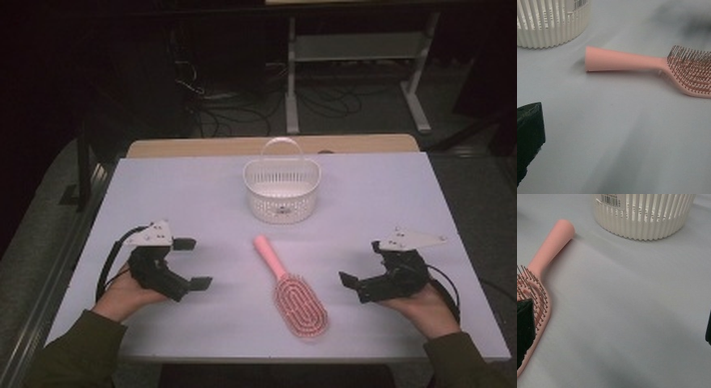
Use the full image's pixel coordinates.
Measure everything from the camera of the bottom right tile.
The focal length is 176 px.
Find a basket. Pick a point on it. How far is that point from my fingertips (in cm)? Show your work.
Where the fingertips would meet: pixel (616, 304), depth ≈ 11.2 cm
Basket: pixel (643, 214), depth ≈ 21.2 cm
Forward = object depth - fingertip depth = 21.2 - 11.2 = 10.0 cm
Right of the fingertips ≈ 4.1 cm
Down from the fingertips ≈ -10.2 cm
Total distance = √(forward² + right² + down²) = √(10.0² + 4.1² + (-10.2)²) = 14.9 cm
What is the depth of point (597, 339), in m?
0.17
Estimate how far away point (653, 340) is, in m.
0.16
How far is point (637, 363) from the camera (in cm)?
14.8
